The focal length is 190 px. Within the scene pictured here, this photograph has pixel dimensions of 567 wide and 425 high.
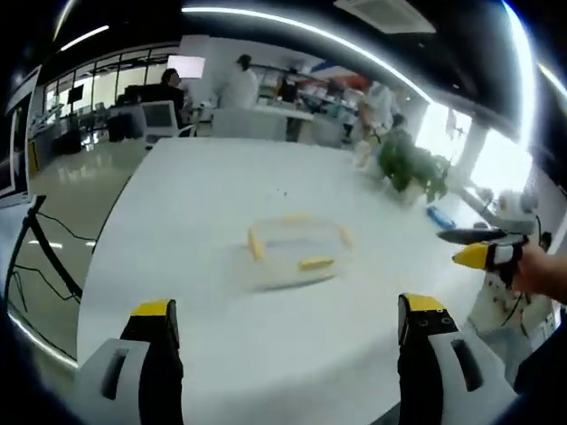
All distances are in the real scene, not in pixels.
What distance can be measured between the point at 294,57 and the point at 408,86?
10.423 feet

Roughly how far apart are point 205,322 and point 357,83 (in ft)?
18.74

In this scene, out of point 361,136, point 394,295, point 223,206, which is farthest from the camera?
point 361,136

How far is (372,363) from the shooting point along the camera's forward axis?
20.8 cm

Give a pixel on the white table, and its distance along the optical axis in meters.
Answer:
(221, 184), 0.551 meters

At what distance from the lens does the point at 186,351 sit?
18.6 cm

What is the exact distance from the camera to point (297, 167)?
780 millimetres

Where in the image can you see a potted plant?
(411, 165)

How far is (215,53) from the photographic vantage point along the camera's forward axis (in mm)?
2860

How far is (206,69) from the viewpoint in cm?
298.0

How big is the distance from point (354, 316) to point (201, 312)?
0.834 ft

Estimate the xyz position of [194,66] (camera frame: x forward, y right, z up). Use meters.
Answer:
(1.845, -1.241, 1.999)

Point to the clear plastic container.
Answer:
(297, 254)

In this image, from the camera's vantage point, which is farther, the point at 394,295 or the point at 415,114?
the point at 415,114

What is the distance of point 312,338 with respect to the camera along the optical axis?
0.24 m

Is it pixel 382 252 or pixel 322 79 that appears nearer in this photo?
pixel 382 252

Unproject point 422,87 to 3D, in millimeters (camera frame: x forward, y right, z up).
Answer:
(3193, 3651, 3304)

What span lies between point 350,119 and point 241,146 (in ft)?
15.14

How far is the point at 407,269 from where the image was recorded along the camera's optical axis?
1.304 feet

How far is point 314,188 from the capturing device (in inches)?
25.50
